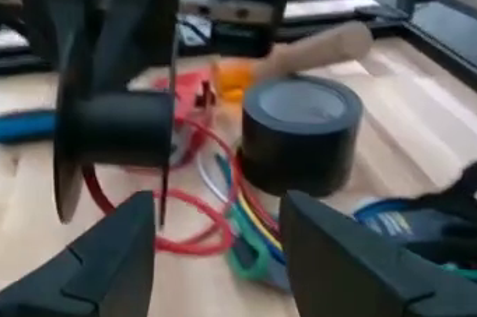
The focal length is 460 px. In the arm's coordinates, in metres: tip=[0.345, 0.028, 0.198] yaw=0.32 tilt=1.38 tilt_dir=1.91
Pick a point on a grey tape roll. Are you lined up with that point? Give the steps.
Grey tape roll: pixel (301, 130)
Where the gripper would land if lowered vertically: below the image
Offset right in the image: about 0.083 m
Offset up in the image: about 0.237 m
Image right, in the arm's axes = (cos(yaw), sin(yaw)) = (cos(0.32), sin(0.32)) = (0.949, 0.315)
Image up, in the arm's axes = (-sin(yaw), cos(yaw)) = (-0.315, 0.949)
Move = offset right * image right + offset up * image up = 0.083 * (0.949, 0.315) + 0.237 * (-0.315, 0.949) = (0.004, 0.251) m
New position = tip + move = (0.345, 0.028) + (0.004, 0.251) = (0.349, 0.279) m
Length of the move = sqrt(0.004^2 + 0.251^2) = 0.251 m
Lined up (within 0.02 m)? 0.251 >= 0.02, so no
